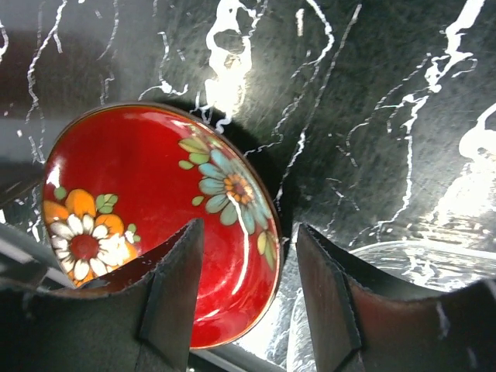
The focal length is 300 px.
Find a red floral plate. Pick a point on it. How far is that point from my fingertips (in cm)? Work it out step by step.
Where the fingertips would meet: at (247, 229), depth ≈ 14.9 cm
Red floral plate: at (136, 170), depth ≈ 17.9 cm
Forward = object depth − fingertip depth = 17.9 − 14.9 = 3.0 cm
Right of the fingertips ≈ -6.6 cm
Down from the fingertips ≈ -3.1 cm
Total distance = √(forward² + right² + down²) = √(3.0² + (-6.6)² + (-3.1)²) = 7.9 cm
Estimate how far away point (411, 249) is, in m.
0.157
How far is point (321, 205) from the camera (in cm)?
16.3
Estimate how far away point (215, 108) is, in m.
0.163
